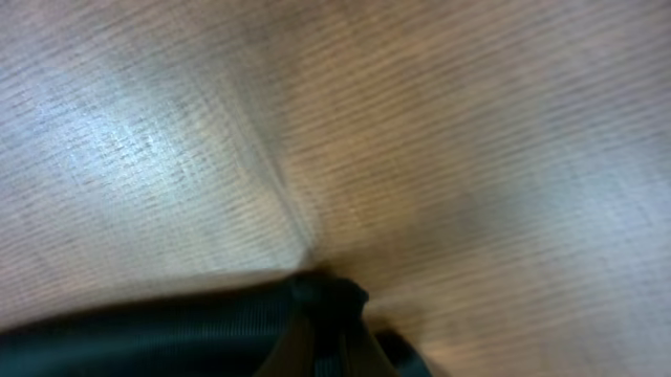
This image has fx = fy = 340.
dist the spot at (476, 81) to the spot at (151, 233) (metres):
0.093
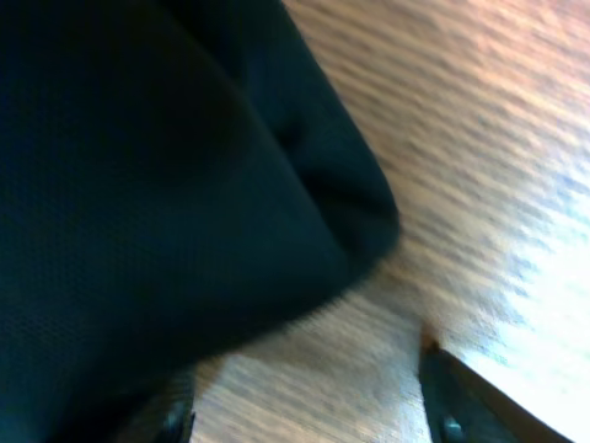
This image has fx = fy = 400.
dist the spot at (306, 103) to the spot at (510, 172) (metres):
0.044
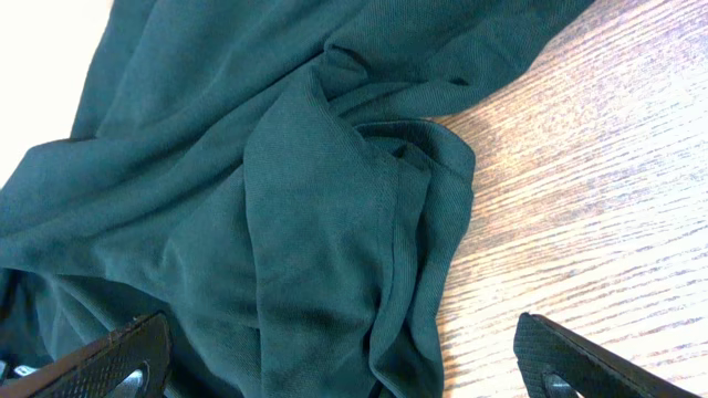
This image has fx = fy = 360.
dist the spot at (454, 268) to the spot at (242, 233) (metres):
0.111
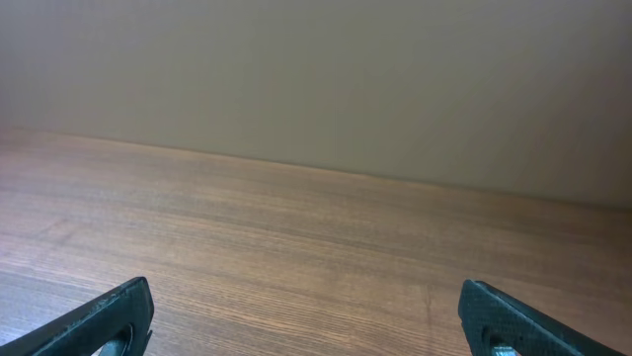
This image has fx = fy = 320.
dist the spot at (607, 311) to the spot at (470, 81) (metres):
0.351
